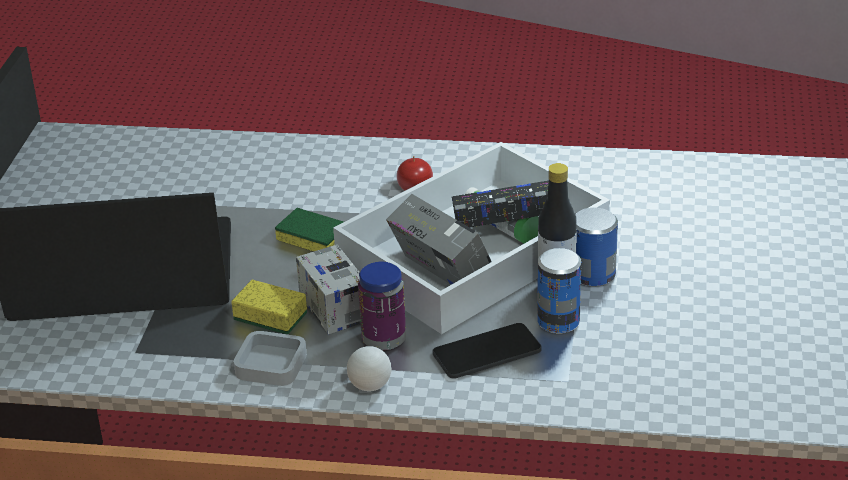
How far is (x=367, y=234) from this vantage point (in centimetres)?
272.5

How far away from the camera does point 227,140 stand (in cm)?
305.9

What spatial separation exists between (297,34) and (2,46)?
93.6 centimetres

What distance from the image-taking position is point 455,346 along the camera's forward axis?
99.01 inches

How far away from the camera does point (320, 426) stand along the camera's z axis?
3642 millimetres

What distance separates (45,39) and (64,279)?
281.3 cm

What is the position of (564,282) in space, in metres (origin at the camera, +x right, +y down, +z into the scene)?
(0.213, 0.064, 2.484)

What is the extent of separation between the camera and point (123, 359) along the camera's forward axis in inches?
99.64

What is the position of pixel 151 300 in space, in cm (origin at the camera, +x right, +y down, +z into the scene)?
(-43.5, 9.7, 261.5)

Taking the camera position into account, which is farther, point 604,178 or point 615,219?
point 604,178

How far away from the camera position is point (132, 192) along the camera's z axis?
2.922m

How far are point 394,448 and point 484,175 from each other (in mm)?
921

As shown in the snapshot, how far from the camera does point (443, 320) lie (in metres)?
2.543

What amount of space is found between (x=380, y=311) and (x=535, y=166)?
486mm

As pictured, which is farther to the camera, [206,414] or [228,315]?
[228,315]

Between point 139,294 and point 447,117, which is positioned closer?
point 139,294

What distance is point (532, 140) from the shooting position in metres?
4.611
